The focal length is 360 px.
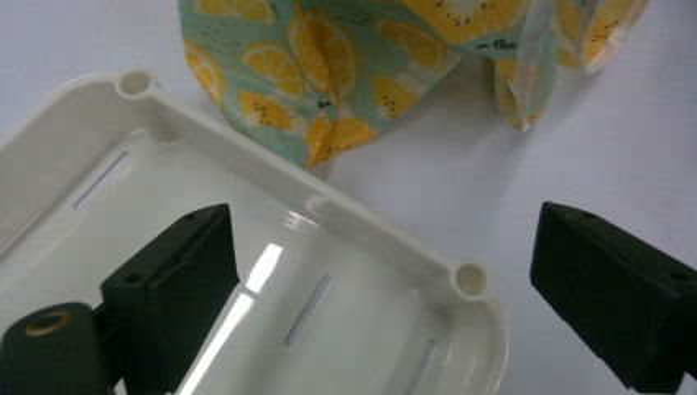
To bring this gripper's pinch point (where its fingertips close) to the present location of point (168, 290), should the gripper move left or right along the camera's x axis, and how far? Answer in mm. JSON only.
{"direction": "left", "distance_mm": 43}

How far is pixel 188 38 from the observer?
164 mm

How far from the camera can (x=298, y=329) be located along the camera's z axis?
0.160 metres

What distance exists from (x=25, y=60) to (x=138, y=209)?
0.371ft

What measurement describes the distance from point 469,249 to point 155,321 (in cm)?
15.3

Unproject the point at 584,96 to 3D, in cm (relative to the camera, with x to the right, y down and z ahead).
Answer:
(15.0, -6.3, 22.2)

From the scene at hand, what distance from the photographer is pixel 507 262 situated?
180mm

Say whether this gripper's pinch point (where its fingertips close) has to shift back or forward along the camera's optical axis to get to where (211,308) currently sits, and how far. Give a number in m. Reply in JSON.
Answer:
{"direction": "back", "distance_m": 0.031}

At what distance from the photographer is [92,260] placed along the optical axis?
159 millimetres

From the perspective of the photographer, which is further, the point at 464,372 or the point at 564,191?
the point at 564,191

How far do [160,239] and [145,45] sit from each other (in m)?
0.178

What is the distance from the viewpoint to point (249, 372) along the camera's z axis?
5.99 inches

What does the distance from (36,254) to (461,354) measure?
0.195 m

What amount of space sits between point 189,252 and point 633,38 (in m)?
0.312

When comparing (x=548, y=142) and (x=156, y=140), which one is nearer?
(x=156, y=140)

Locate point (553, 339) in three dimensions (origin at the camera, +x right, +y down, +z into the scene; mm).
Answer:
(98, 68, 168)

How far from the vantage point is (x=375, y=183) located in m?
0.189

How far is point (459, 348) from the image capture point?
16.1 centimetres

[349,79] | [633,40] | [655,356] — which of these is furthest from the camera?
[633,40]

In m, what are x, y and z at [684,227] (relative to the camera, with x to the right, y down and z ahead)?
(0.187, 0.017, 0.196)

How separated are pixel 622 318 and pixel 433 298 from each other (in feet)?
0.341

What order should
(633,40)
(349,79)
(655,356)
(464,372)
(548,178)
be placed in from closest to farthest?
1. (655,356)
2. (464,372)
3. (349,79)
4. (548,178)
5. (633,40)

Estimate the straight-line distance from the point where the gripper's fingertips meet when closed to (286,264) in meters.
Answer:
0.074

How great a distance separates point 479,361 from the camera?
0.150m

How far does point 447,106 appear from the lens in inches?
8.29

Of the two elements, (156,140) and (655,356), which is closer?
(655,356)

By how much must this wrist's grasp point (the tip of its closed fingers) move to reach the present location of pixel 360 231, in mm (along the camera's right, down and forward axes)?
(-5, 9, 45)
